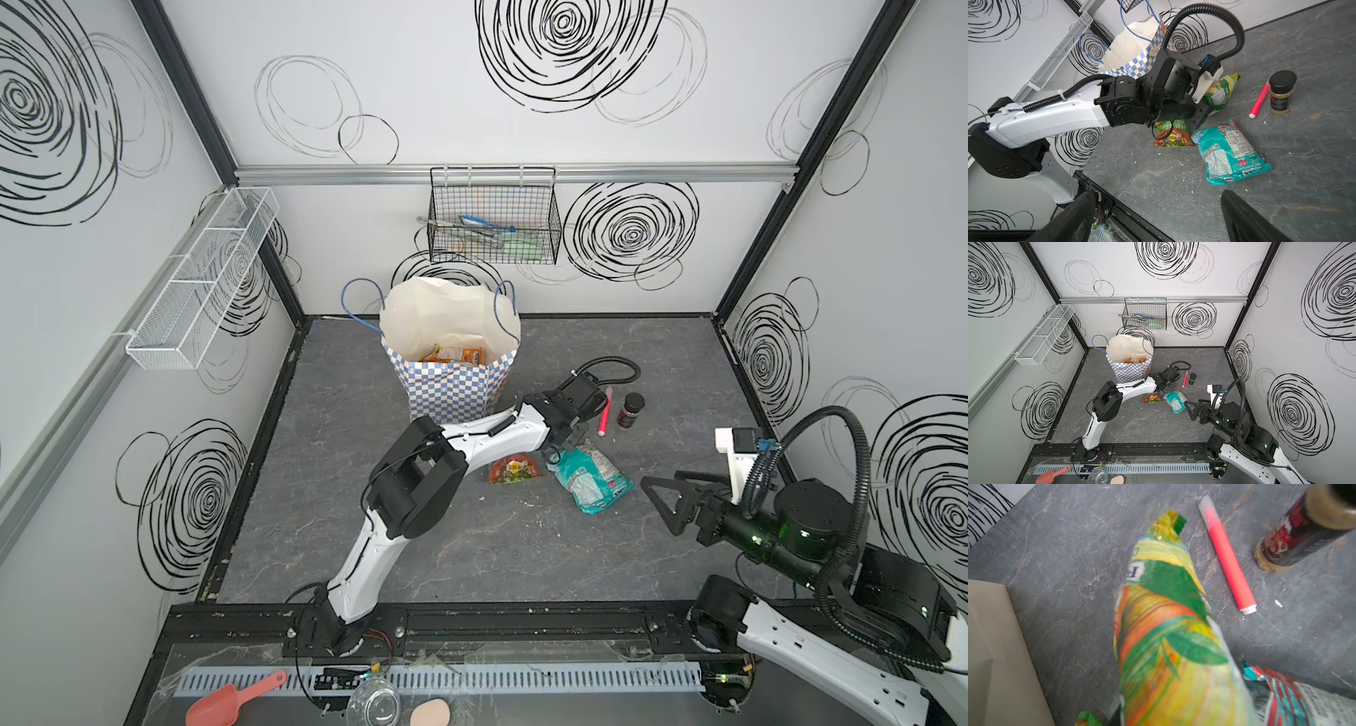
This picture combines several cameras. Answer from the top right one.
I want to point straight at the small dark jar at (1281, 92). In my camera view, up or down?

Up

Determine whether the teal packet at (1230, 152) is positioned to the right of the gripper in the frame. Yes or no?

Yes

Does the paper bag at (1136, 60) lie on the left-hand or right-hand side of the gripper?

Left

